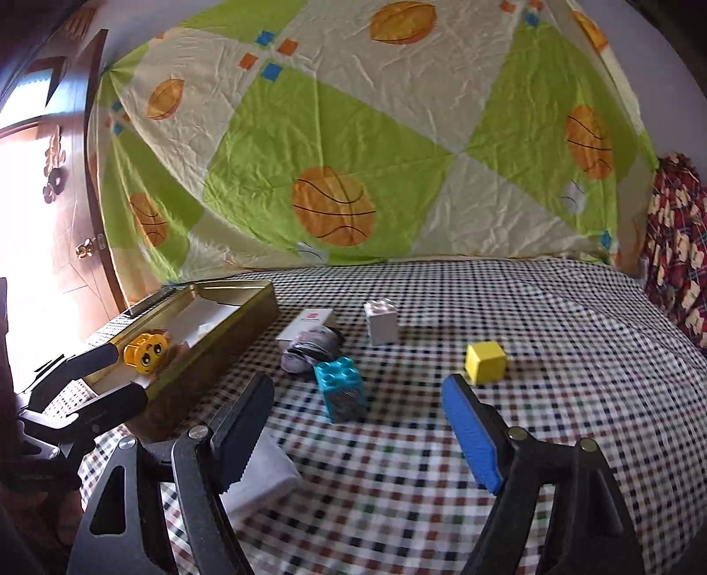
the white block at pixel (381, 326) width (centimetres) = 3.3
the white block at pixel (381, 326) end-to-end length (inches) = 2.0
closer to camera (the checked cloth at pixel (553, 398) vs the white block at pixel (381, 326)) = checked cloth
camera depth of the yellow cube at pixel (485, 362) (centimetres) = 20.6
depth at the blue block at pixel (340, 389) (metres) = 0.191
